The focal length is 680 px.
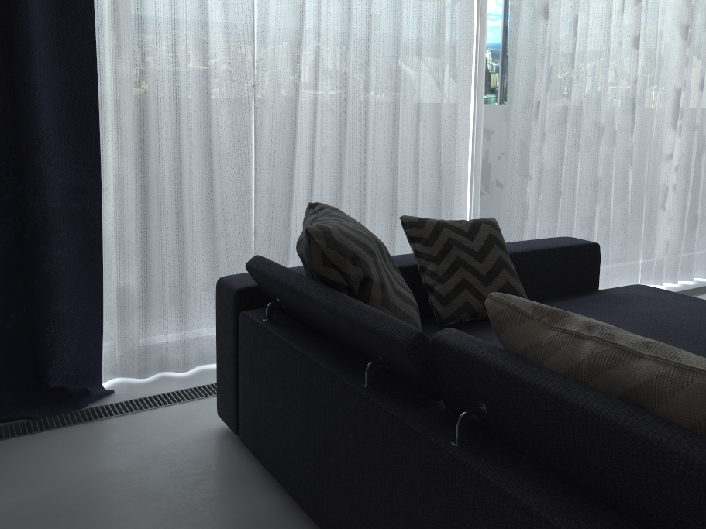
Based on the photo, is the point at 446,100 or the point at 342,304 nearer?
the point at 342,304

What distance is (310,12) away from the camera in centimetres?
271

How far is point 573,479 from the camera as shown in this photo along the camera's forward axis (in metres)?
1.12

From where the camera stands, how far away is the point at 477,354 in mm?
1249

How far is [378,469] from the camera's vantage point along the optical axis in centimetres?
144

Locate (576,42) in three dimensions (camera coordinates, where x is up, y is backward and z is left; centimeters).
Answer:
(114, -344, -116)

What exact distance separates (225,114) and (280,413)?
4.16 feet

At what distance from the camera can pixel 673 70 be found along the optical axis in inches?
151

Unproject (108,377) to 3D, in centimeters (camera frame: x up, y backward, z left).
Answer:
(-42, -260, 91)

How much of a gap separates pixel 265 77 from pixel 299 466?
1.53 m

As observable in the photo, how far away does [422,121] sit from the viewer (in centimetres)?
311

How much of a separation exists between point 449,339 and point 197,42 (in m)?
1.68

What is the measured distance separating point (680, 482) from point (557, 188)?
2.74m

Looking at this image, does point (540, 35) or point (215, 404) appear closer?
point (215, 404)

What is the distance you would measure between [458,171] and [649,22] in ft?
4.97

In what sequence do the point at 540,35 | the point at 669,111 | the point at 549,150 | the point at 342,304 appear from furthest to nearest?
1. the point at 669,111
2. the point at 549,150
3. the point at 540,35
4. the point at 342,304

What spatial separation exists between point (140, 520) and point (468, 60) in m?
2.35

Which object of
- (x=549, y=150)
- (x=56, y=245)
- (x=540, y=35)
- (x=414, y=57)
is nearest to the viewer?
(x=56, y=245)

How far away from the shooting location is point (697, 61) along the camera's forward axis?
3.94 metres

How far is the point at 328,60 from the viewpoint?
9.20 feet

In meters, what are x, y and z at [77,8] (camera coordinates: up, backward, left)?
(0.85, -2.19, 0.91)

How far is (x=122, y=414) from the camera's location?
7.73ft

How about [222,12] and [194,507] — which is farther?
[222,12]
